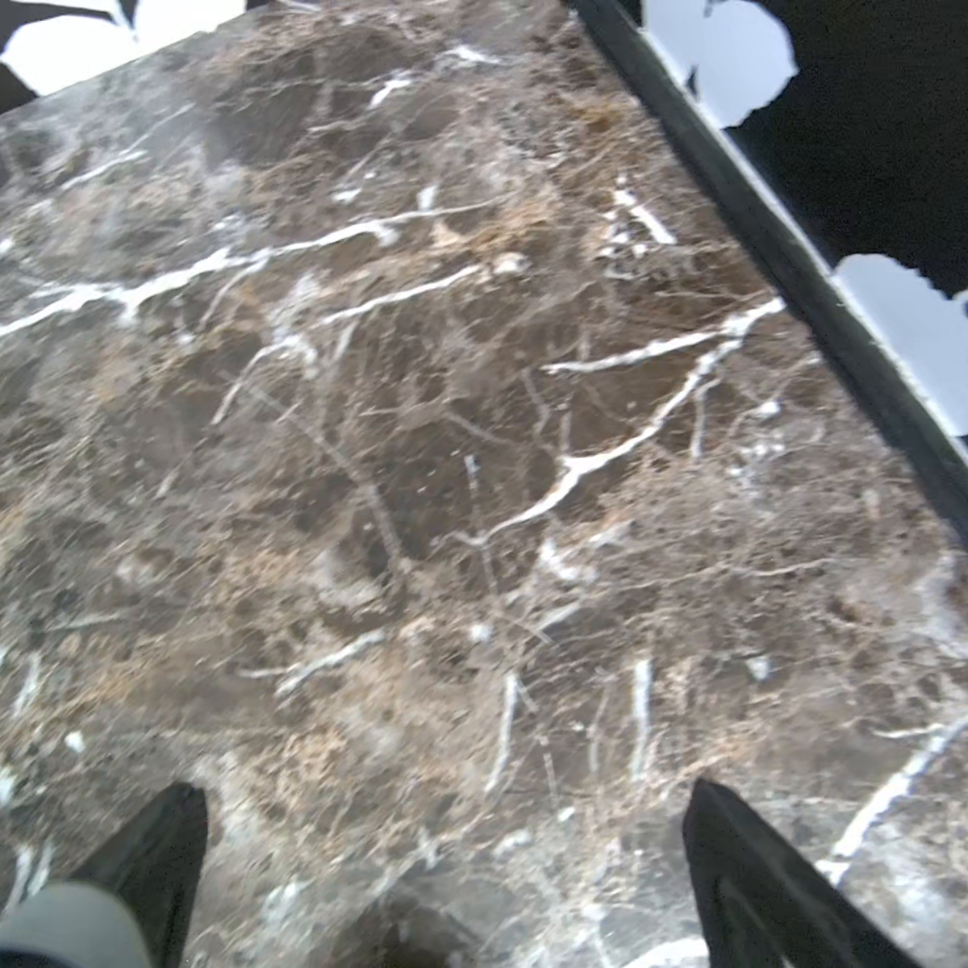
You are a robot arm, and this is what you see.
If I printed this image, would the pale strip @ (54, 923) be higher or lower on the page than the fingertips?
lower
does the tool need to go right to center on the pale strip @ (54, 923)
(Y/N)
N
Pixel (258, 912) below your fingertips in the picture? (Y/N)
Y
